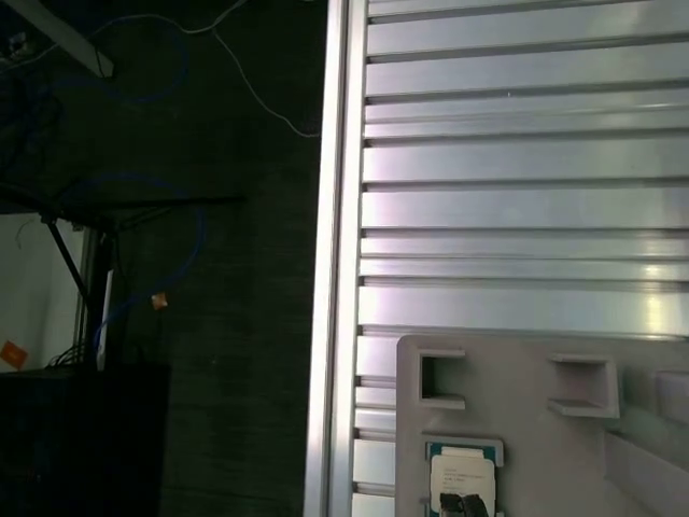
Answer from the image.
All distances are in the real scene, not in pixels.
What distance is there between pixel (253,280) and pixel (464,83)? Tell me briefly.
It comes to 37.4 inches.
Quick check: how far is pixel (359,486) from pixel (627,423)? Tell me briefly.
Looks like 7.9 inches.
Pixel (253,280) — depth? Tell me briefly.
Roughly 47.4 inches from the viewpoint.
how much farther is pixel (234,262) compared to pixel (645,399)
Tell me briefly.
Pixel (234,262) is 35.9 inches farther back.
